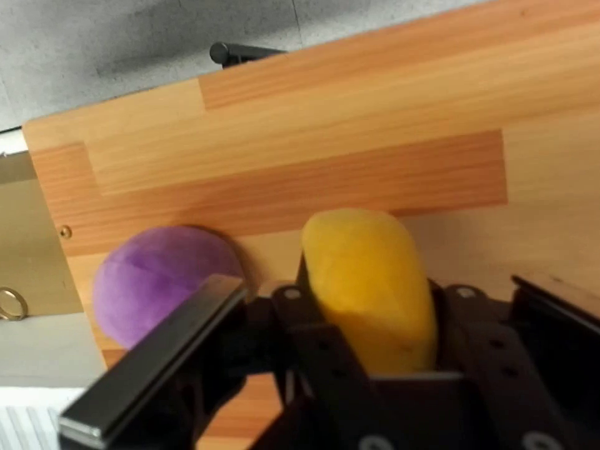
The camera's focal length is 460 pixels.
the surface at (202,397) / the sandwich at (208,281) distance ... no sandwich in this image
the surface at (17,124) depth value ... 948mm
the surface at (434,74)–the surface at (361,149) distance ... 40mm
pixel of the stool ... not visible
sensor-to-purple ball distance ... 181mm
